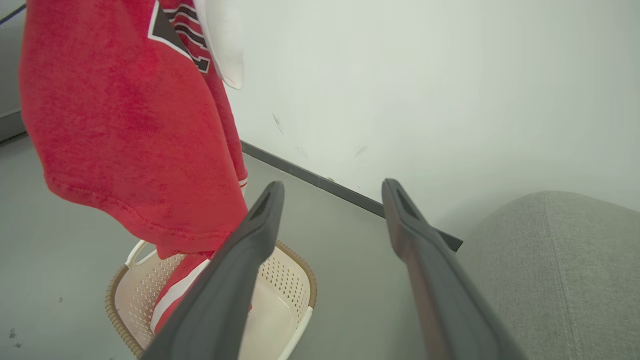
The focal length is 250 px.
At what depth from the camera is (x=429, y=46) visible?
390 mm

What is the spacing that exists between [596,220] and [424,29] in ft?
1.116

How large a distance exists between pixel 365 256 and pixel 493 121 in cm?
37.9

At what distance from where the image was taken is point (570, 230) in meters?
0.270

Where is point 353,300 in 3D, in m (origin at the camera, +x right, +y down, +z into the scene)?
(0.069, 0.254, 0.511)

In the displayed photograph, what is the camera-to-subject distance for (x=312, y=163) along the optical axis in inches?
26.84

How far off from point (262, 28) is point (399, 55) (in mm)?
300

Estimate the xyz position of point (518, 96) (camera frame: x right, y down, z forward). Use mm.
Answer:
(298, -123, 366)

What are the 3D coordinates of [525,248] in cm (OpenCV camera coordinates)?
(24.4, 8.5, 28.9)

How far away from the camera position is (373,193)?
62.9 cm

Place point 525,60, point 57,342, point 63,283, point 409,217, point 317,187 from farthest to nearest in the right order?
point 317,187 > point 63,283 > point 57,342 > point 525,60 > point 409,217

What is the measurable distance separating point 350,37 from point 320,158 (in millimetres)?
297

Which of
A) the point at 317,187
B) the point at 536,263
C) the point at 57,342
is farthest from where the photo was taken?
the point at 317,187

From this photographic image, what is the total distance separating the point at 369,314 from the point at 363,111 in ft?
1.353

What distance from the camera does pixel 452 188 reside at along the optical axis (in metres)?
0.510

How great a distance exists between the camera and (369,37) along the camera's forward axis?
0.428 m

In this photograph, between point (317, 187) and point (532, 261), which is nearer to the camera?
point (532, 261)

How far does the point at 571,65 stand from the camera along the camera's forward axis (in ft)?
1.029

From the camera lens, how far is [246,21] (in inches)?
21.01

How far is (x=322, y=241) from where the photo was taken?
1.994 feet

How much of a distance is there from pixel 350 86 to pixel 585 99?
36.0 centimetres

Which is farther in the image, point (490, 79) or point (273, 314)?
point (273, 314)
